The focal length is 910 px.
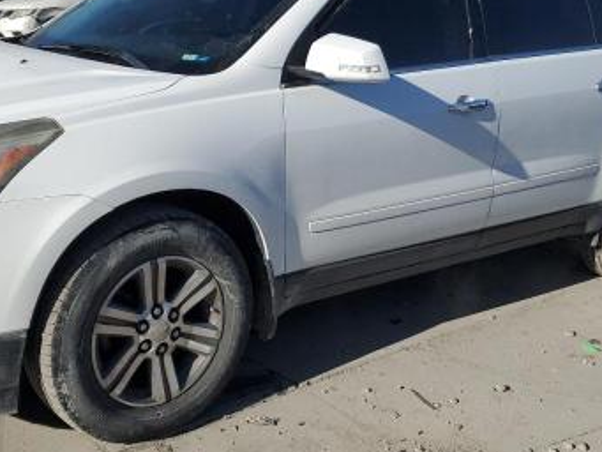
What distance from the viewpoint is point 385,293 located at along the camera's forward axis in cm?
475

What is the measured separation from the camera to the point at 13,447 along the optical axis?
3.07 meters

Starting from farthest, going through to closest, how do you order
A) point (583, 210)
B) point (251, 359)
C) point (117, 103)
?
point (583, 210) > point (251, 359) > point (117, 103)

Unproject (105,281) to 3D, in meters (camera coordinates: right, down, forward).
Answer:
(-0.63, 0.18, 2.88)

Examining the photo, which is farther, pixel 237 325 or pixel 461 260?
pixel 461 260

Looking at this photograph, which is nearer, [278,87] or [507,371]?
[278,87]

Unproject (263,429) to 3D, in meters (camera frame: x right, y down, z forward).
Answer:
(-0.14, 0.74, 3.30)

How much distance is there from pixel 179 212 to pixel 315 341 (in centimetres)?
127

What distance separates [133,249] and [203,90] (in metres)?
0.61

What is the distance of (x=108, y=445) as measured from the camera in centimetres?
311

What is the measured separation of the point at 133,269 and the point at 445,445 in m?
1.28

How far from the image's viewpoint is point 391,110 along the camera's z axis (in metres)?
3.58

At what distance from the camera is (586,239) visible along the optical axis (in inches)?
195

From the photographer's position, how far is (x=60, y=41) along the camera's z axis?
3786 mm

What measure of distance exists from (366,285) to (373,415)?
57 centimetres

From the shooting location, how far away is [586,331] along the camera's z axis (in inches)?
175

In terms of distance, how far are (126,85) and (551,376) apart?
2159mm

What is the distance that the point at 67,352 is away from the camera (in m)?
2.85

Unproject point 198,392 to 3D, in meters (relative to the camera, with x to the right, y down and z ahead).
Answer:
(-0.37, 0.59, 3.23)

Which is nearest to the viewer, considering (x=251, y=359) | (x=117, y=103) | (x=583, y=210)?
(x=117, y=103)

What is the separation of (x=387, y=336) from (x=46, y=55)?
1.95 meters

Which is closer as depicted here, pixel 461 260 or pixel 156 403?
pixel 156 403

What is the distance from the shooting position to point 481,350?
4.12m
